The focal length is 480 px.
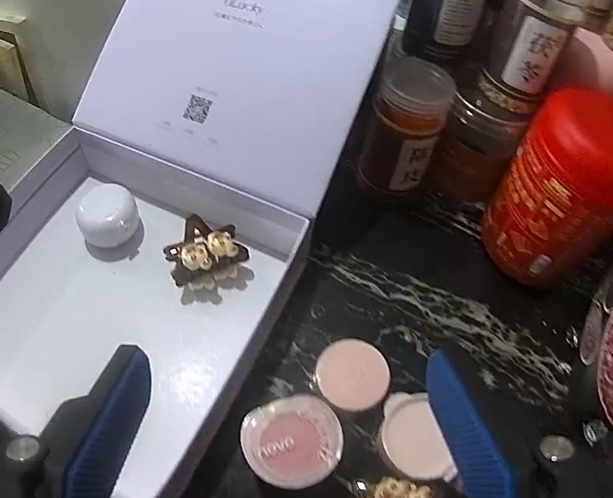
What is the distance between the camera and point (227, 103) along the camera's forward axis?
13.37 inches

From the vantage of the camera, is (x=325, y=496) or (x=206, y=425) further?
(x=325, y=496)

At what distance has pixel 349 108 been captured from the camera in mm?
324

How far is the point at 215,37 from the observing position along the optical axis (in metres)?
0.340

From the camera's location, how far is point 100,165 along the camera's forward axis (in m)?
0.392

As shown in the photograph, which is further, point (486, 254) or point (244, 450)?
point (486, 254)

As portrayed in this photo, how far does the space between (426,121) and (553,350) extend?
8.47 inches

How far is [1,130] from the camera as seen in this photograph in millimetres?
784

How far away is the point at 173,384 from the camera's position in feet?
1.035

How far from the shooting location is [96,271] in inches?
13.96

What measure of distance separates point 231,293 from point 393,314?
0.125 metres

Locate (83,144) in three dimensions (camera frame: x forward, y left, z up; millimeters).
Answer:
(379, 193, 90)

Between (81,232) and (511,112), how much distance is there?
0.353m

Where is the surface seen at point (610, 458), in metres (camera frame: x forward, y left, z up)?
(0.280, -0.226, -0.158)

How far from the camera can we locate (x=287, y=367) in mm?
335

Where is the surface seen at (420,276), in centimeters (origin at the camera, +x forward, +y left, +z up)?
(38.6, -9.3, -2.3)

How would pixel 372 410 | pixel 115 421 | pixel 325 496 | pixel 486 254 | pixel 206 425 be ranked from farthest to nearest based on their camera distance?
pixel 486 254
pixel 372 410
pixel 325 496
pixel 206 425
pixel 115 421

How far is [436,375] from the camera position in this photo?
0.111 m

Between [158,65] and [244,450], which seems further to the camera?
[158,65]

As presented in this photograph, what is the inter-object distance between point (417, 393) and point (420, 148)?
0.187m

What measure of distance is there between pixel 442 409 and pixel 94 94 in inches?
14.56

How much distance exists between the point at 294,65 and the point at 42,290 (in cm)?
26.2

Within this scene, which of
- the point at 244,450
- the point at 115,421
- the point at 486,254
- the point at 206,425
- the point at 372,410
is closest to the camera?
the point at 115,421
